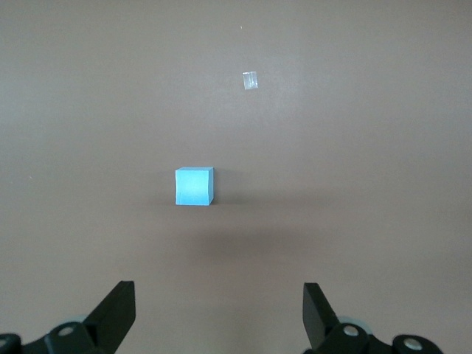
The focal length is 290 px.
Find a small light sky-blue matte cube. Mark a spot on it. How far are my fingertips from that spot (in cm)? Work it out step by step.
Where the fingertips would meet: at (220, 288), depth ≈ 16.4 cm
Small light sky-blue matte cube: at (194, 181), depth ≈ 49.5 cm
Forward = object depth - fingertip depth = 49.5 - 16.4 = 33.1 cm
Right of the fingertips ≈ -6.6 cm
Down from the fingertips ≈ -6.1 cm
Distance = sqrt(forward^2 + right^2 + down^2) = sqrt(33.1^2 + (-6.6)^2 + (-6.1)^2) = 34.3 cm
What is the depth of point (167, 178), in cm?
55.2
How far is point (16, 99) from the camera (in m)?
0.538
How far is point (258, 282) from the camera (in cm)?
57.5
